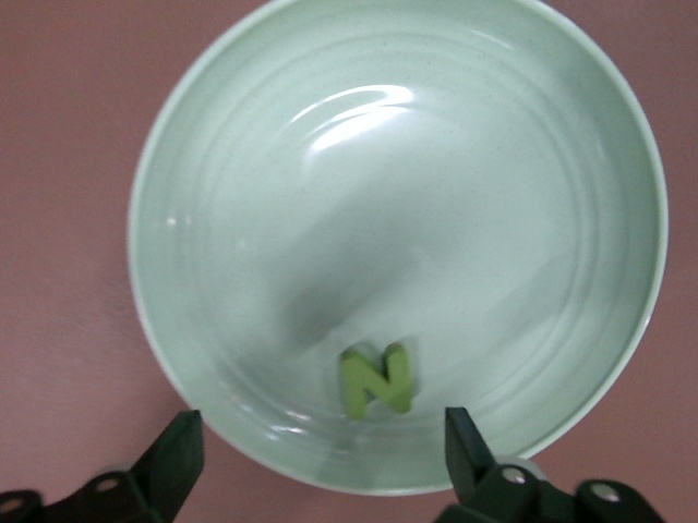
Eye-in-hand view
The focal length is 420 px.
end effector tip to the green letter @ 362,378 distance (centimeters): 2.7
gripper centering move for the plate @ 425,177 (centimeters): 4.1 to the right, 9.3 up
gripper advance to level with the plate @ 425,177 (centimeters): 1.6
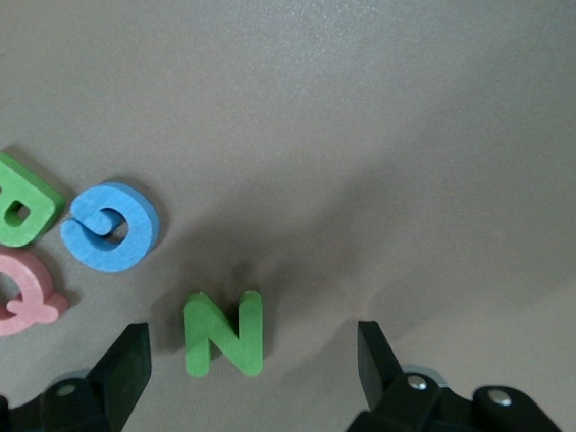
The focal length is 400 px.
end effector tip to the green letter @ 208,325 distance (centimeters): 2.5
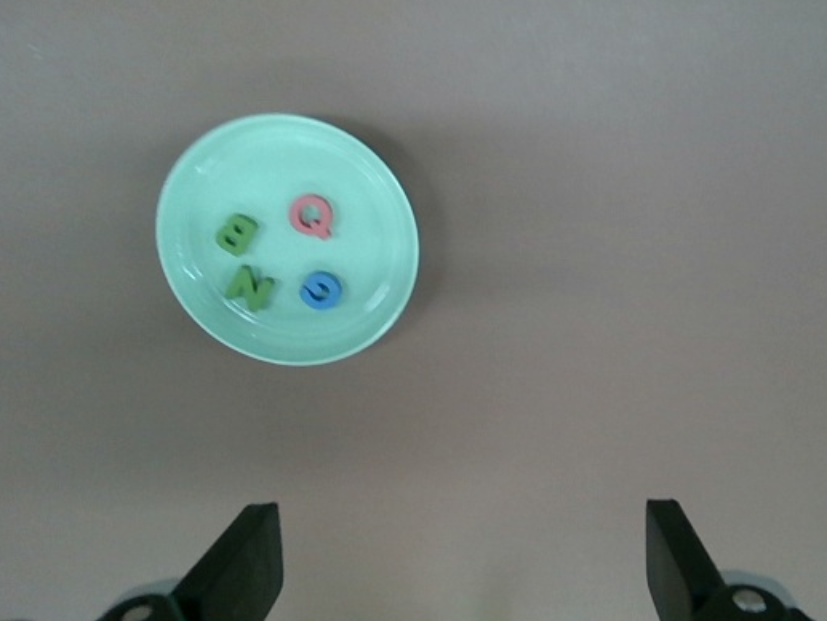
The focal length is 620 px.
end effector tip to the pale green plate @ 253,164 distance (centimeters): 39.4
